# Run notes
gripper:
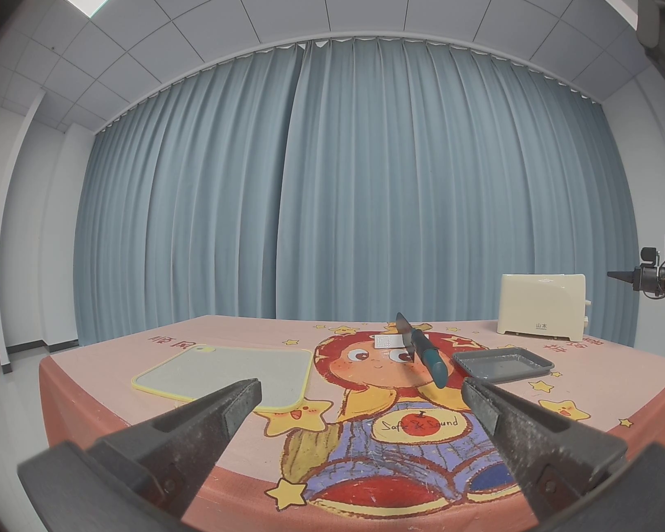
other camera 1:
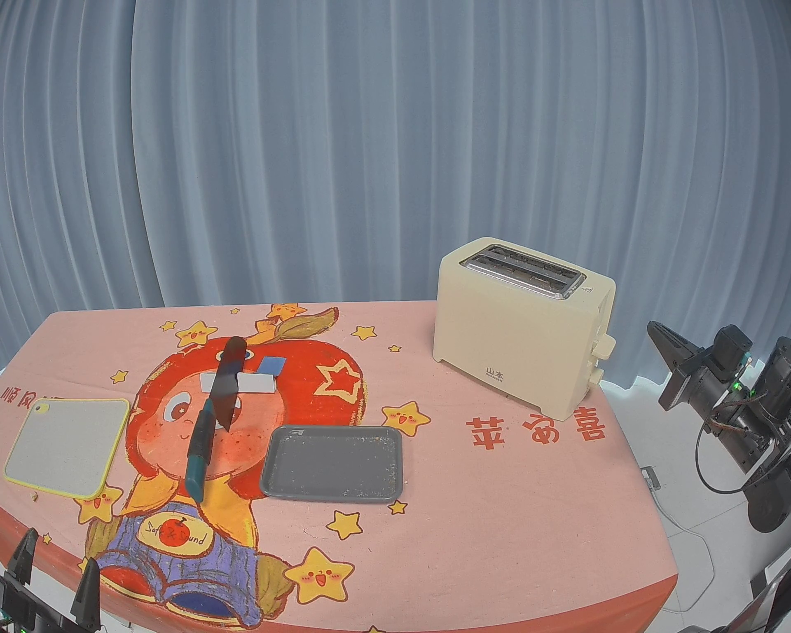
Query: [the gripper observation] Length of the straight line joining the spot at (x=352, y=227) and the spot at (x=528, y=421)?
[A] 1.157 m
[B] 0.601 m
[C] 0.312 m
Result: A
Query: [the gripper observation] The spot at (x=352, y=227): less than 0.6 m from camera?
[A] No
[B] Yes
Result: A
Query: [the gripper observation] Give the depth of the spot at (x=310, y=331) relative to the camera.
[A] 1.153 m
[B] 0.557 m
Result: B
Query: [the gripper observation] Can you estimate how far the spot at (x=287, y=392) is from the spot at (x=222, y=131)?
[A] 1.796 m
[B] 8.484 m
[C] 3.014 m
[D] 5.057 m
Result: A
